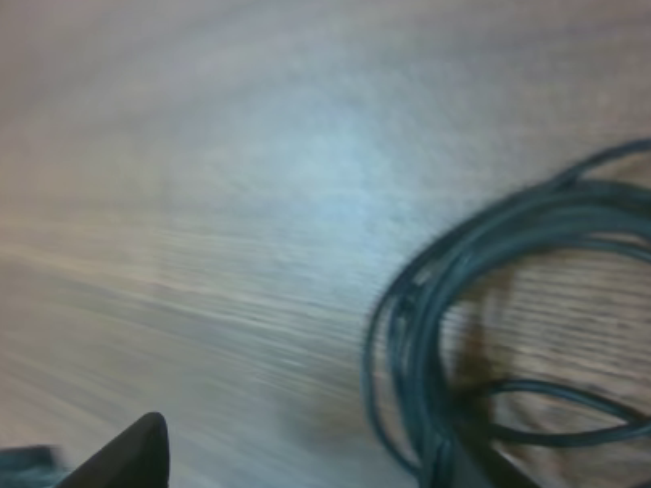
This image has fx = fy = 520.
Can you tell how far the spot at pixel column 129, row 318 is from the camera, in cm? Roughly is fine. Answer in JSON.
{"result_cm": 31}
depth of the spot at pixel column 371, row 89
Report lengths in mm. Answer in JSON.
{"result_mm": 214}
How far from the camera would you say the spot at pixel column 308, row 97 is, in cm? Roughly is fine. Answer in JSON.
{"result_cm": 23}
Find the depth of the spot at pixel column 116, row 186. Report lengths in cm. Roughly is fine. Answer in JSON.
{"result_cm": 33}
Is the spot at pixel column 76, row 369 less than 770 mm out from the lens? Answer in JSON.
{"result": true}
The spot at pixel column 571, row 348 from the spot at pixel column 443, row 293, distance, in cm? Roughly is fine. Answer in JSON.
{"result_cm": 4}
